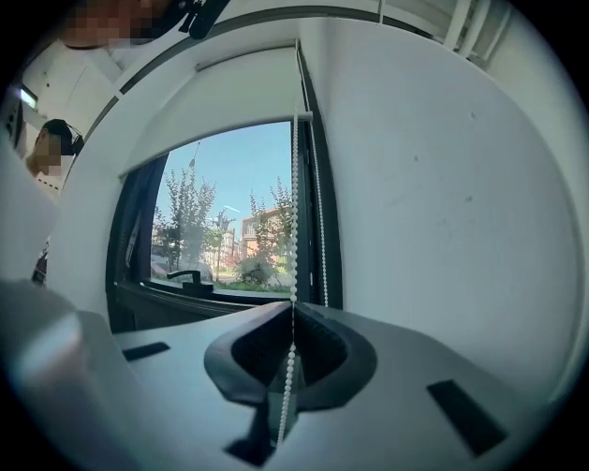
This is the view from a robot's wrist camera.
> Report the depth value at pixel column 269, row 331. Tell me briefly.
The camera is 3.0 inches from pixel column 269, row 331.
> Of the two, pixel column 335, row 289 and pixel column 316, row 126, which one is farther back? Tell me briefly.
Pixel column 316, row 126 is the farther one.
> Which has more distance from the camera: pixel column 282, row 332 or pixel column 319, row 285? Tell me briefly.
I'd go with pixel column 319, row 285.
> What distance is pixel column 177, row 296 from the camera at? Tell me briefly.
11.1 inches.
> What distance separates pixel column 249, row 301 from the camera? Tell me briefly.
Somewhere near 12.4 inches.
